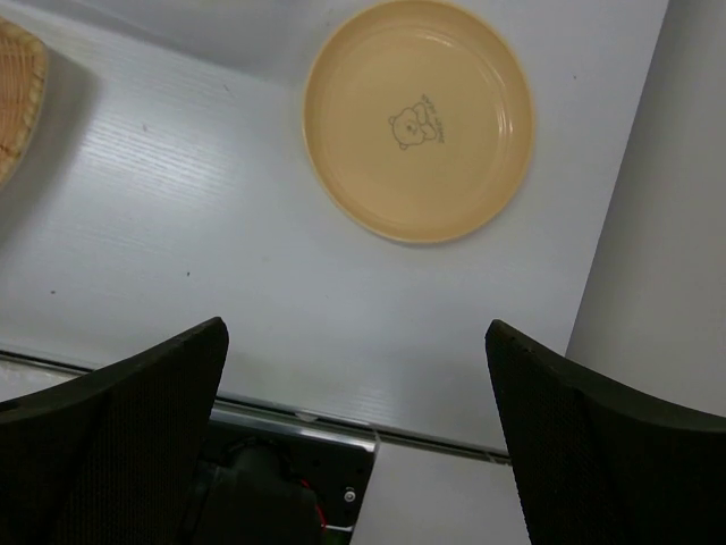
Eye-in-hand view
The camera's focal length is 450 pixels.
Would shoving the woven plate at [24, 57] leftward bring it closer to the middle of the picture?
no
Which half of the photo could be discarded by mistake without losing the part of the woven plate at [24, 57], left or right?
right
